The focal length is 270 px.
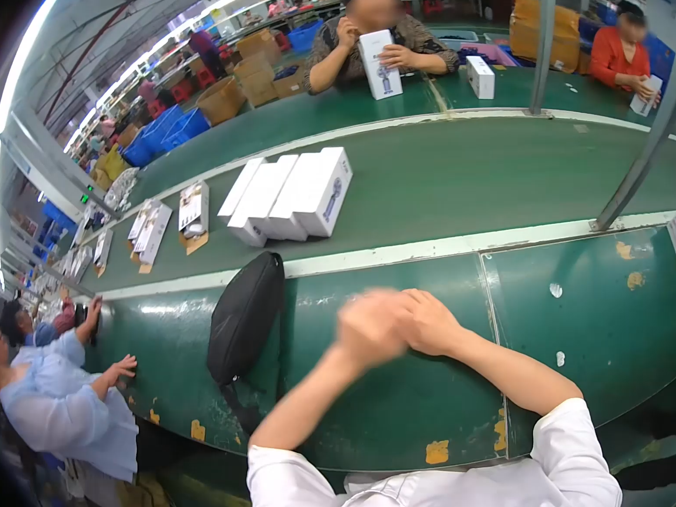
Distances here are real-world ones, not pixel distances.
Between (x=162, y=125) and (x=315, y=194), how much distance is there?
3.922 metres

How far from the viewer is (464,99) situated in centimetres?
82.0

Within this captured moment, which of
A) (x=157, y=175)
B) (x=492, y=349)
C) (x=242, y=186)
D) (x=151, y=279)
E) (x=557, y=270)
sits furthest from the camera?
(x=157, y=175)

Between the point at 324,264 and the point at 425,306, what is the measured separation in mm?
241

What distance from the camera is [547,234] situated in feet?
1.465

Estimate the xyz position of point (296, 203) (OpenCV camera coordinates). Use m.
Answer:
(-0.088, -0.105, 0.556)

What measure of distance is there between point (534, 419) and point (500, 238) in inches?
14.36

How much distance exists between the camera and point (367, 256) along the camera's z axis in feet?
1.820

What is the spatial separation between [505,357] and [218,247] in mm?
736

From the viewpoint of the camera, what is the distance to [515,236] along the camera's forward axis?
47.1 cm

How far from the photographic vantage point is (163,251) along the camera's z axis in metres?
0.819

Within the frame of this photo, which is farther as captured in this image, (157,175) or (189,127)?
(189,127)

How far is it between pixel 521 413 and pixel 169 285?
0.931 m

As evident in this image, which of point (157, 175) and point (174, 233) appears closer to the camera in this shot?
point (174, 233)

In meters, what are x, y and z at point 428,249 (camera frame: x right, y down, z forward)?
(0.182, -0.009, 0.518)

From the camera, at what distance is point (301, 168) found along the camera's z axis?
606 mm

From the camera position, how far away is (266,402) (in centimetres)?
47.6

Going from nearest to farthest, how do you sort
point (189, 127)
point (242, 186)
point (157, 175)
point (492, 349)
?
point (492, 349), point (242, 186), point (157, 175), point (189, 127)

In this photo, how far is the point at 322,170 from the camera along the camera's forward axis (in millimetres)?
579

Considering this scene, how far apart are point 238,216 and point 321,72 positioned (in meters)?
0.616

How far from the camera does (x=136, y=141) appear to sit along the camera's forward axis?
10.236 ft

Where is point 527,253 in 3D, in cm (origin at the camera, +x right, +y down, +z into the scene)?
(38.2, -0.1, 44.8)
